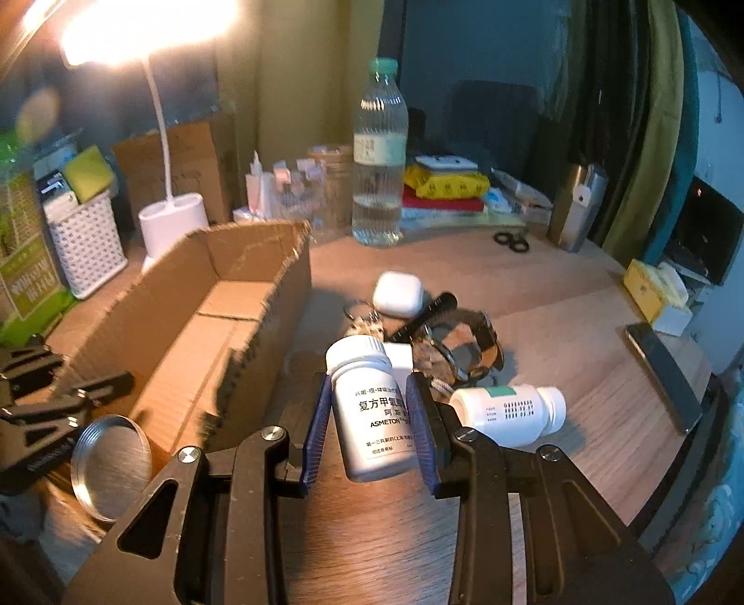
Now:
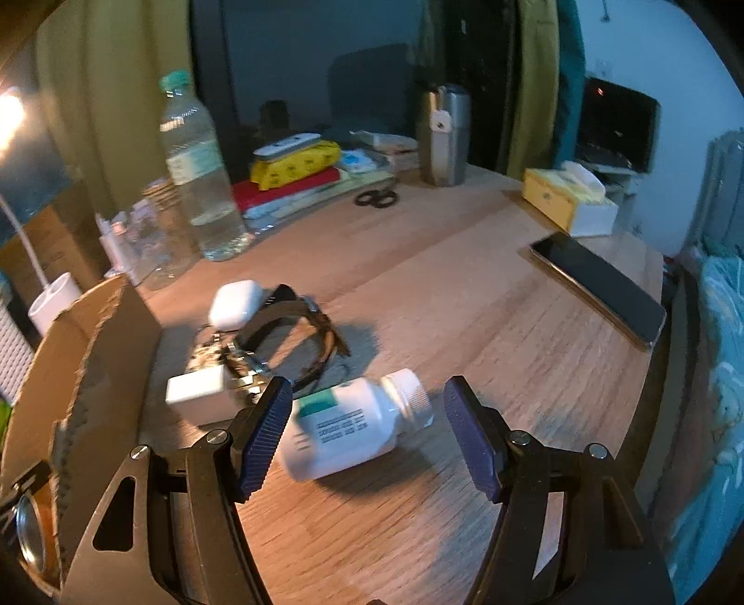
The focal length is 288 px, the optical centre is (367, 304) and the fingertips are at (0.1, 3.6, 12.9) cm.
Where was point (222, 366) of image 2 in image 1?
[412, 347]
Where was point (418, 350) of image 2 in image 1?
[545, 381]
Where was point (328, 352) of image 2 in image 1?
[491, 362]
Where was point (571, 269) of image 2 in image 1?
[649, 356]
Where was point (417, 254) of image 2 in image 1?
[546, 305]
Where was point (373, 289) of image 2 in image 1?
[512, 321]
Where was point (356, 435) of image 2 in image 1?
[526, 418]
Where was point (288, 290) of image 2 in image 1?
[452, 299]
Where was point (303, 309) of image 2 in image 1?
[477, 321]
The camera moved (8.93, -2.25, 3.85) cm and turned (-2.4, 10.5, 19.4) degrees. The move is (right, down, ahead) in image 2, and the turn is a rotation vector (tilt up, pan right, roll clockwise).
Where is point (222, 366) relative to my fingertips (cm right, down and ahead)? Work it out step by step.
In image 1: (412, 347)
Lens distortion: too large to triangulate
Depth by eye: about 15.5 cm
Right of the camera: about -8.8 cm
Down from the camera: about 3.8 cm
Offset = (right, down, depth) - fingertips = (-8.8, 3.8, 15.5) - (0.1, 3.6, 12.9) = (-8.9, 0.2, 2.6) cm
Is that point where the fingertips would close? no
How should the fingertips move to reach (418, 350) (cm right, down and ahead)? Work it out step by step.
In image 1: (545, 381)
Lens distortion: too large to triangulate
Depth by eye: about 19.6 cm
Right of the camera = (x - centre x) * depth / focal length = (418 - 367) * 19.6 / 288 = 3.5 cm
Down from the camera = (y - centre y) * depth / focal length = (350 - 304) * 19.6 / 288 = 3.1 cm
Offset = (right, down, depth) - fingertips = (3.5, 3.1, 19.6) - (0.1, 3.6, 12.9) = (3.4, -0.5, 6.7) cm
Is that point where the fingertips would close? no
